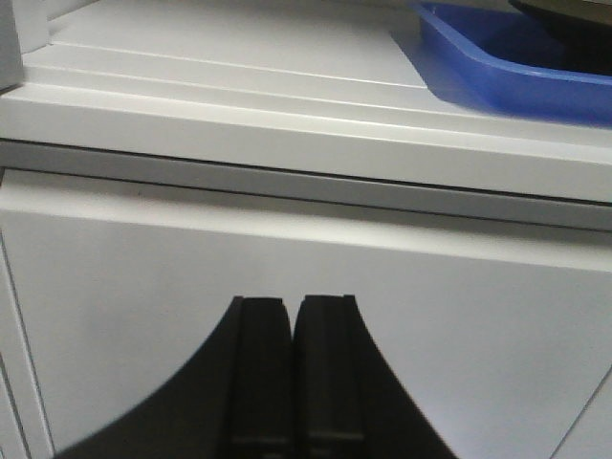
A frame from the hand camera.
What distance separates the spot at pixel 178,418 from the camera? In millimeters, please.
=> Somewhere near 69 millimeters.
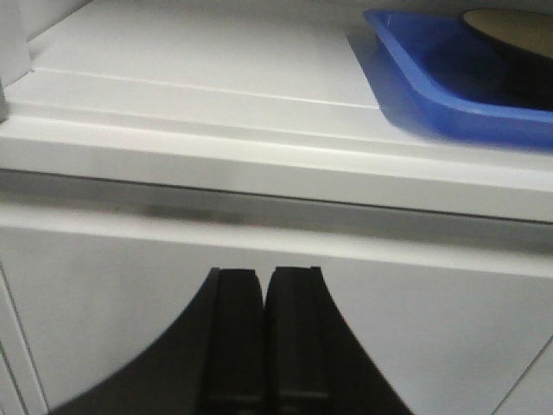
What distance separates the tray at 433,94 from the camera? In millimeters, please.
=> Somewhere near 267 millimeters.
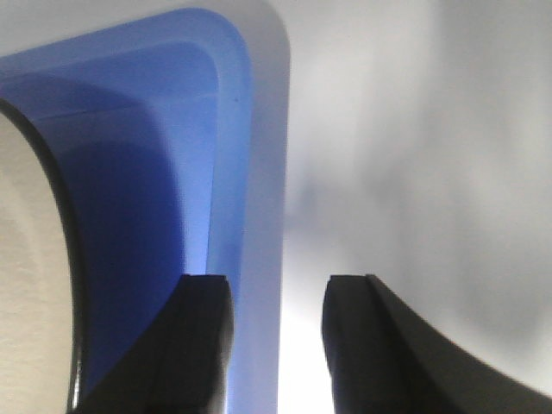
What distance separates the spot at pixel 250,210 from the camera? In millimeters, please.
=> Somewhere near 159 millimeters.
